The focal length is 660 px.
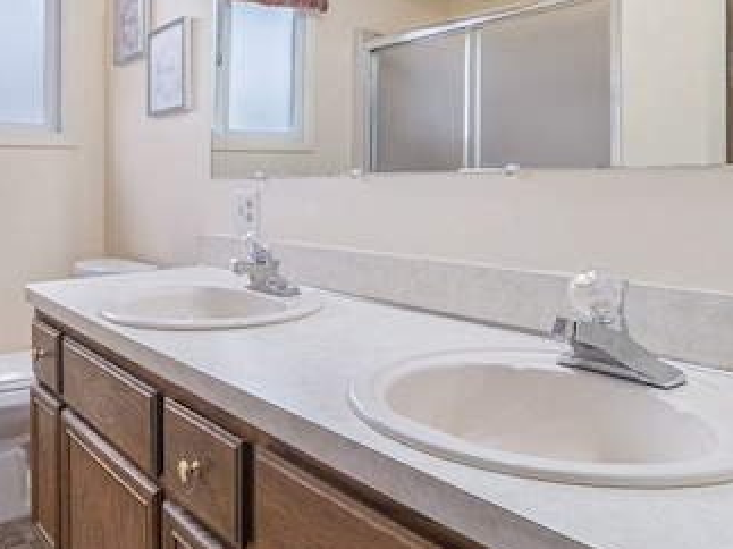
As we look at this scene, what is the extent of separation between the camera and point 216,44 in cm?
186

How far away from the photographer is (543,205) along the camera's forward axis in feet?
3.94

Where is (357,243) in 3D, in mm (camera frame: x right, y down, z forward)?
(-30, -75, 1541)

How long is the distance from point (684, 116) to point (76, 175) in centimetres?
221

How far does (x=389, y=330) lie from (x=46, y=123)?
196 centimetres

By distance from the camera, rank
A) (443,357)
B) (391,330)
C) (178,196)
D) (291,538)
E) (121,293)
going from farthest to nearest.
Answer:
(178,196), (121,293), (391,330), (443,357), (291,538)

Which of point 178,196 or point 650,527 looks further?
point 178,196

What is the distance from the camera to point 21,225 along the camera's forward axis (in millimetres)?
2377

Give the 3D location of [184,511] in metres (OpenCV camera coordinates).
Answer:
(-0.28, 0.36, 1.02)

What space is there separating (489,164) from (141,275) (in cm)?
98

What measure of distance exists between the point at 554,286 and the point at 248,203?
94 centimetres

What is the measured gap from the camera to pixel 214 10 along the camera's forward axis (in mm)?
1859

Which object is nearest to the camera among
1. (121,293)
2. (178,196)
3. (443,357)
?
(443,357)

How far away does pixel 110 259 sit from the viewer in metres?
2.45

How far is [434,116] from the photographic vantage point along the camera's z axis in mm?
1353

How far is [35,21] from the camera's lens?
2376 millimetres

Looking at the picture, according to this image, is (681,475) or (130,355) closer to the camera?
(681,475)

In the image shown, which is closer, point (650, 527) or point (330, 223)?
point (650, 527)

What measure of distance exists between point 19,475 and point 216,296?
1.00 metres

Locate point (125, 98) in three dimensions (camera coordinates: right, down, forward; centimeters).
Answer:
(-94, -69, 239)

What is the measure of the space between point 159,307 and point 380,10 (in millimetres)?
840

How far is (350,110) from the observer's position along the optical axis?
1507 millimetres

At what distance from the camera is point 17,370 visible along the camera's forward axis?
6.42 ft
